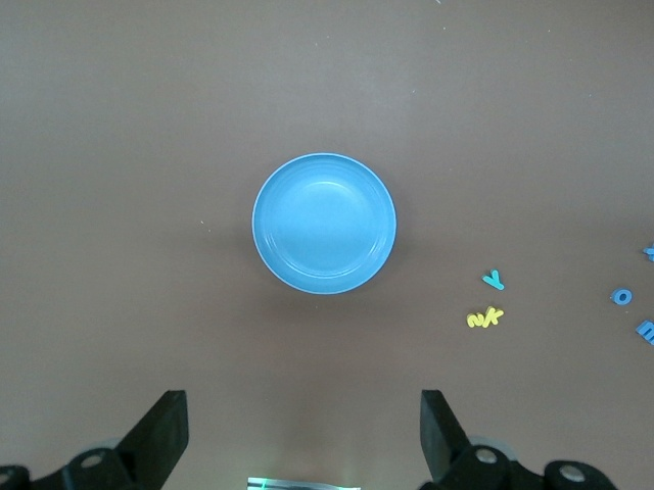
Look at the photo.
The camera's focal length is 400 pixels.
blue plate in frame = yes
